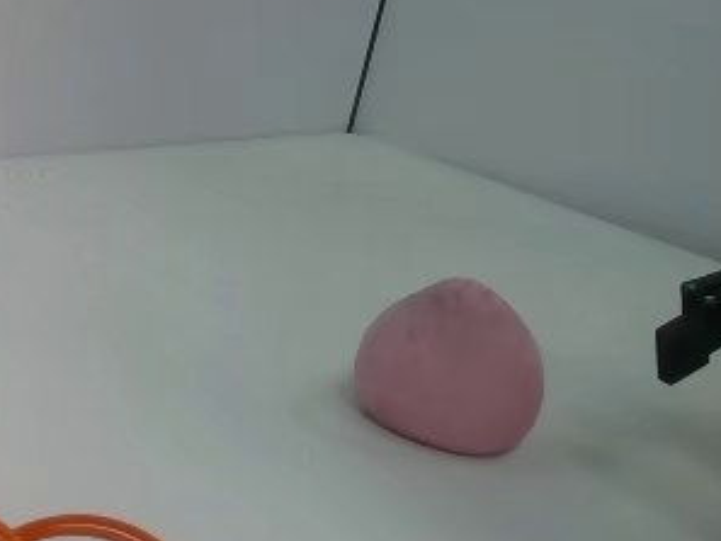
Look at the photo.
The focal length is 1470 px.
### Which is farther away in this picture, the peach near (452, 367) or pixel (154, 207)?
pixel (154, 207)

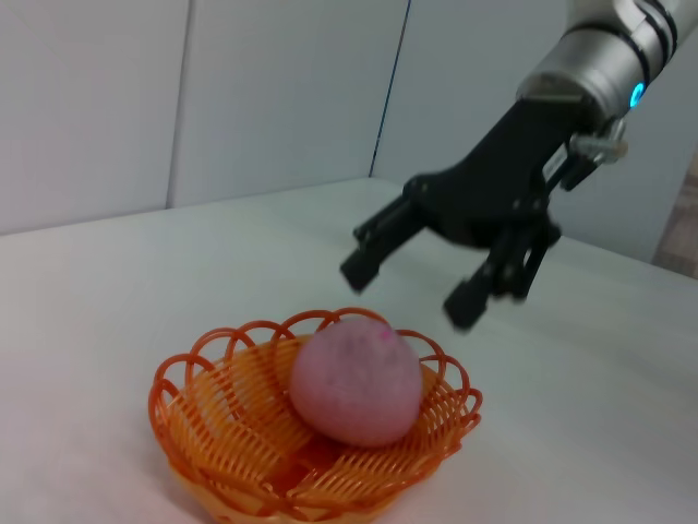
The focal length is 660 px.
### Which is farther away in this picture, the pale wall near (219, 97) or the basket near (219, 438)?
the pale wall

